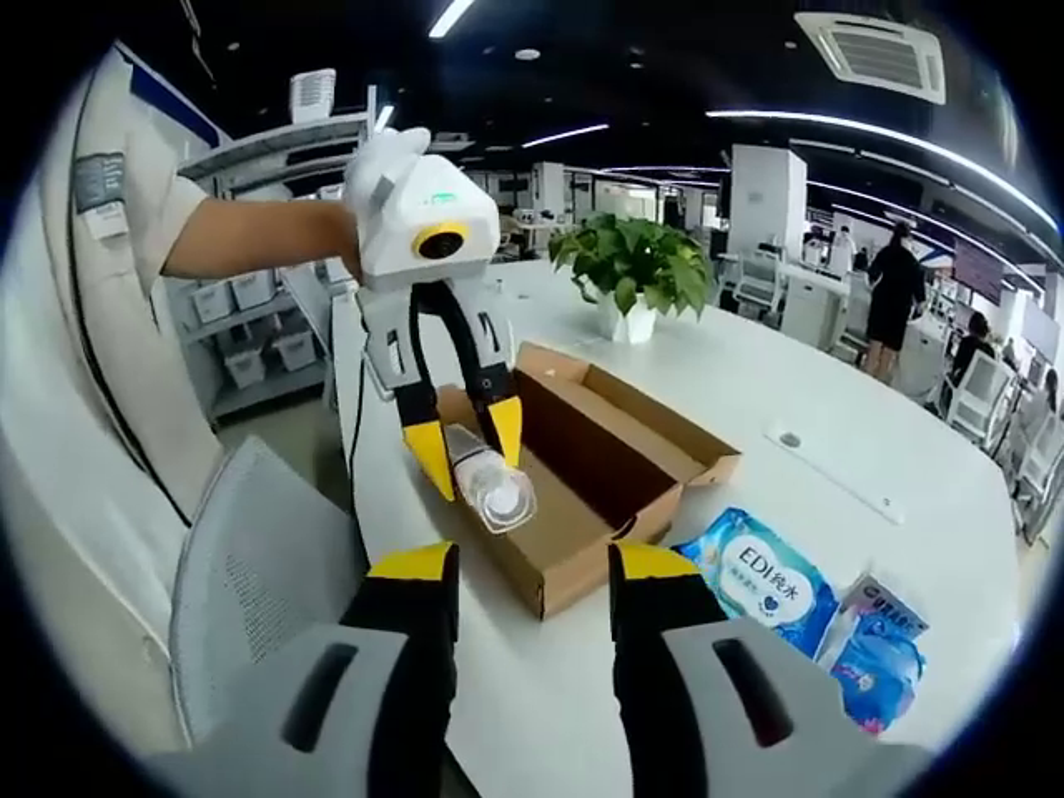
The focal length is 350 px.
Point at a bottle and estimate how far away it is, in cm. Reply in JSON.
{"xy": [501, 494], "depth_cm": 15.8}
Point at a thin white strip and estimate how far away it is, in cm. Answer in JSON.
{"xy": [592, 128], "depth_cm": 431.9}
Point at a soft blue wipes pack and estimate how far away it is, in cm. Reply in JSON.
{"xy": [758, 577], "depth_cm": 23.7}
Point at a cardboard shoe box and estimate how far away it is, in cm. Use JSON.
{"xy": [610, 458], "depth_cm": 36.2}
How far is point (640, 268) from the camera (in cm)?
66.9
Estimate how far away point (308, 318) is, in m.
1.006
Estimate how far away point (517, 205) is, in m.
6.176
